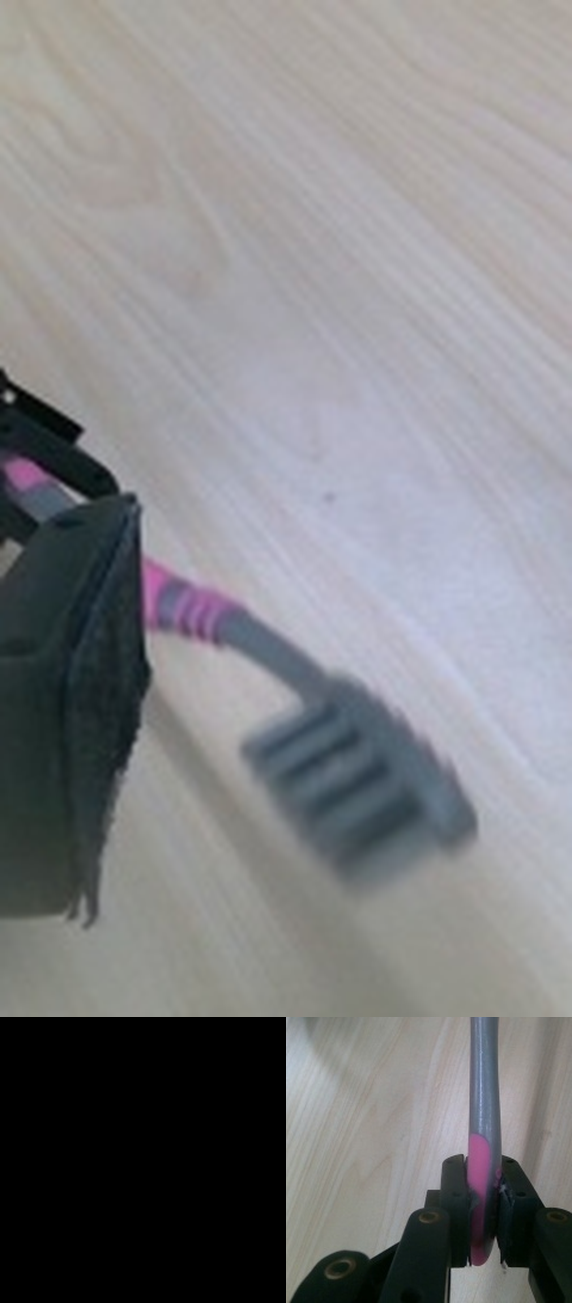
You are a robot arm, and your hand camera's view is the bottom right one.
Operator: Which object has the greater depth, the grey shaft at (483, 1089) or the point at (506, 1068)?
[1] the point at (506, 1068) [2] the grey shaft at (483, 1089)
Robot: 1
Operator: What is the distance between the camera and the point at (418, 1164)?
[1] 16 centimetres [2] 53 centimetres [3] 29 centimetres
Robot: 1
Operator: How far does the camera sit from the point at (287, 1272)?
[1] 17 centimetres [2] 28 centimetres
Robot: 1
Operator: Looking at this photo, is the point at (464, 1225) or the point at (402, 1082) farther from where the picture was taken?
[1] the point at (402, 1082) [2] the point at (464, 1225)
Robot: 1
